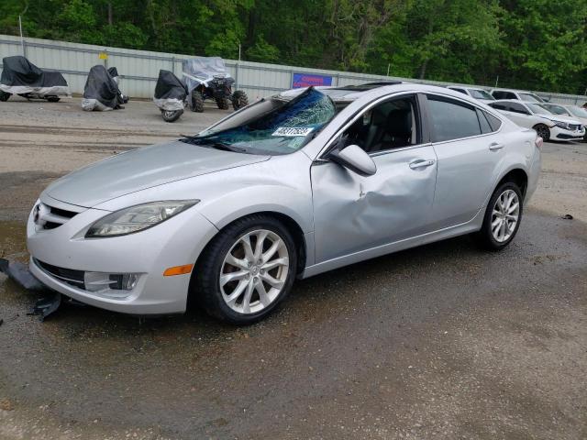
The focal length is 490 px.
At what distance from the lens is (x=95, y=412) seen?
7.49 feet

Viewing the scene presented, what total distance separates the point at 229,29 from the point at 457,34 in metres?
16.2

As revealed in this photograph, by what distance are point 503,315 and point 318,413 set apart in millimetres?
1837

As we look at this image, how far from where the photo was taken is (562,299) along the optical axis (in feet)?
12.8

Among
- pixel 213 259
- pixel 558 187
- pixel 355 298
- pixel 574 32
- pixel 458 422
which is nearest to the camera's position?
pixel 458 422

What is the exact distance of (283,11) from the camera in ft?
121

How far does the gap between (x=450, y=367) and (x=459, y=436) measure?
0.61m

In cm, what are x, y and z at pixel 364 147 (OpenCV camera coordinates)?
(55, -56, 375)

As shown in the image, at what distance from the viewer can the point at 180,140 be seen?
13.4 feet

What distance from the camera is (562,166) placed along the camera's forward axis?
11.8m

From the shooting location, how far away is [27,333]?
2871 millimetres

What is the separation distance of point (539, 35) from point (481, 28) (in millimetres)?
5473

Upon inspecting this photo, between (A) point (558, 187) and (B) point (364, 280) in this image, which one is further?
(A) point (558, 187)

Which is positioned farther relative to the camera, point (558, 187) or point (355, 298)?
point (558, 187)

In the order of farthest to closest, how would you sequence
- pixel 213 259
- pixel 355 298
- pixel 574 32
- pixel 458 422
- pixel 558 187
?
pixel 574 32, pixel 558 187, pixel 355 298, pixel 213 259, pixel 458 422

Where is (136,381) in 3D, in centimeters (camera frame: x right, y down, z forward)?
(-81, 83, 252)

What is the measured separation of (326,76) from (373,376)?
88.7ft

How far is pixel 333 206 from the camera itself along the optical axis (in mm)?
3297

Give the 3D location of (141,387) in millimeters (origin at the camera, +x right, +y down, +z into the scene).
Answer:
(-770, 849, 2480)

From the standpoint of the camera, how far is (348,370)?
8.97 ft

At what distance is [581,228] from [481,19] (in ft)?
113

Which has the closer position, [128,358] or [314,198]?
[128,358]

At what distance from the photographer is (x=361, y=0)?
3497cm
